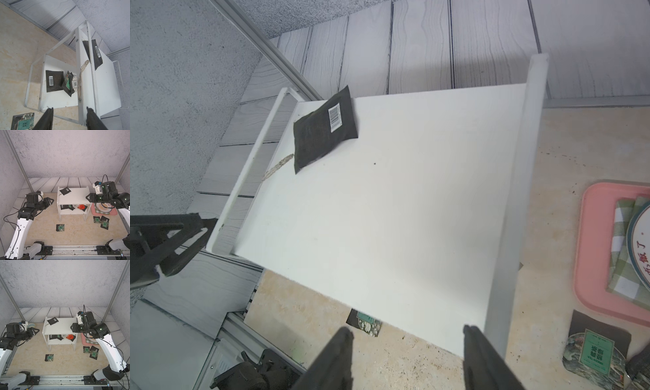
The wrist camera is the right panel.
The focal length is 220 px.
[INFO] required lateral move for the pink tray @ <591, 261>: right
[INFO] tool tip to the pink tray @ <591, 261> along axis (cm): 24.7
